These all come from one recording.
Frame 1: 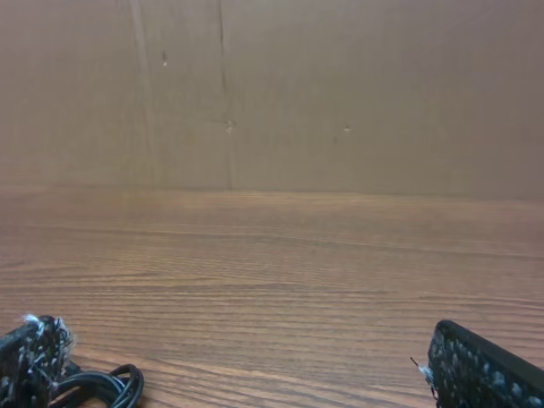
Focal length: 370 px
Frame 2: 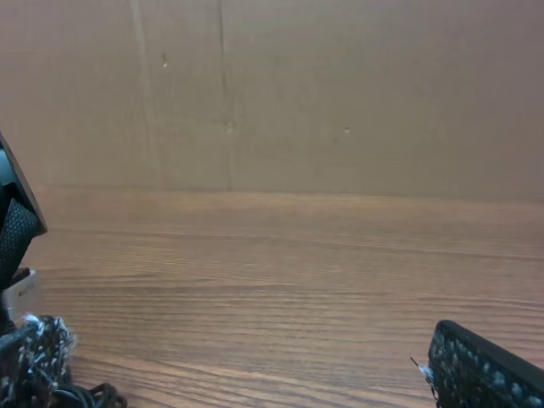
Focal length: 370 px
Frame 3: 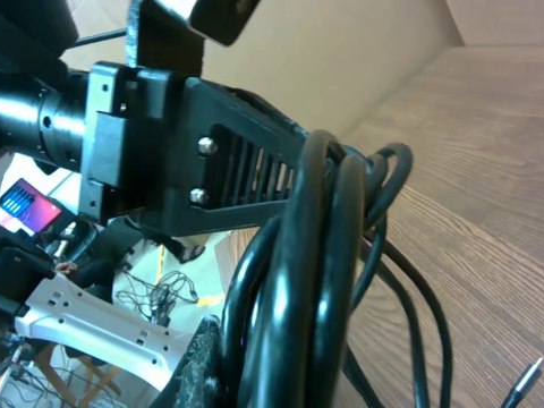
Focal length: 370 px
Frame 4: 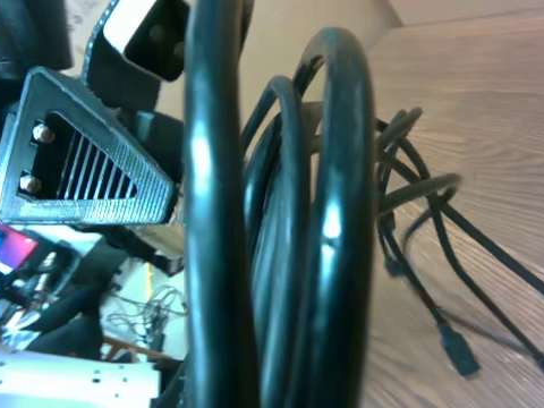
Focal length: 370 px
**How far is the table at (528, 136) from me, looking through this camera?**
The camera is 0.475 m from the table at (528, 136).

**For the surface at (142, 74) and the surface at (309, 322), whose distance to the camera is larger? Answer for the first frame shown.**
That's the surface at (142, 74).

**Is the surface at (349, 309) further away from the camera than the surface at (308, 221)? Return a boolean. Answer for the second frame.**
False

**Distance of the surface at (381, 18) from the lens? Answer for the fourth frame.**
0.926 m.

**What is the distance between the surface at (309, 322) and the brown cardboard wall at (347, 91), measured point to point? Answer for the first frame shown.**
Straight line: 0.359 m.

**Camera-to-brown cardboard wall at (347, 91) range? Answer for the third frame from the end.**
0.560 m, roughly.

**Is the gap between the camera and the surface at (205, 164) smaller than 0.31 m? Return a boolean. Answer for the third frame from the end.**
False

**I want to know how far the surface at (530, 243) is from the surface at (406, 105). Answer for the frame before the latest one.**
Somewhere around 0.504 m.

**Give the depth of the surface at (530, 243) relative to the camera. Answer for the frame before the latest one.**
It's 0.460 m away.

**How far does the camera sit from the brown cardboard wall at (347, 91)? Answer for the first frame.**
Its depth is about 0.560 m.

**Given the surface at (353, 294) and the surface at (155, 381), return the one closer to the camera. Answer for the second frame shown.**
The surface at (155, 381), by the look of it.

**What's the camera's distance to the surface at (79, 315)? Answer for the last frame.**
I'd say 1.881 m.

